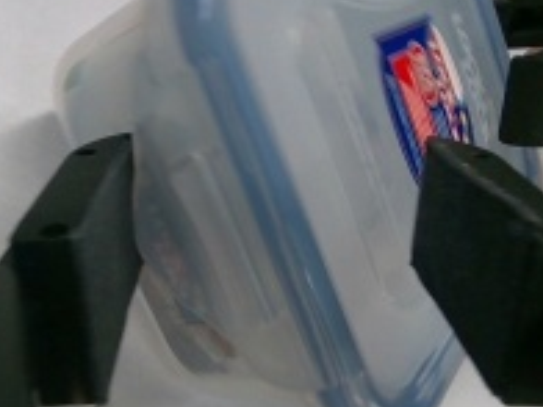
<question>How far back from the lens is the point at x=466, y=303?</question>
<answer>9.0 centimeters</answer>
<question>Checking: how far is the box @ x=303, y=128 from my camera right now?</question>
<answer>10.4 centimeters</answer>
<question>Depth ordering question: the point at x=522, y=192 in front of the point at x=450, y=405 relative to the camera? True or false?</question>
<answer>true</answer>
